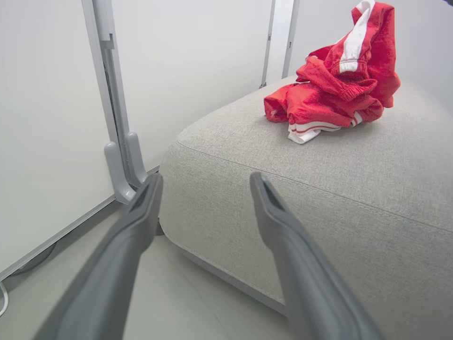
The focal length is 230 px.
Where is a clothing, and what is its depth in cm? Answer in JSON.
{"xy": [331, 94], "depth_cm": 34.4}
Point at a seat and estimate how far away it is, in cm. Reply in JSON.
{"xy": [336, 198], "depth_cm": 28.8}
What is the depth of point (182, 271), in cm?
56.2
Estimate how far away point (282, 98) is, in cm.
39.3
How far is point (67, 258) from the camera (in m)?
0.586
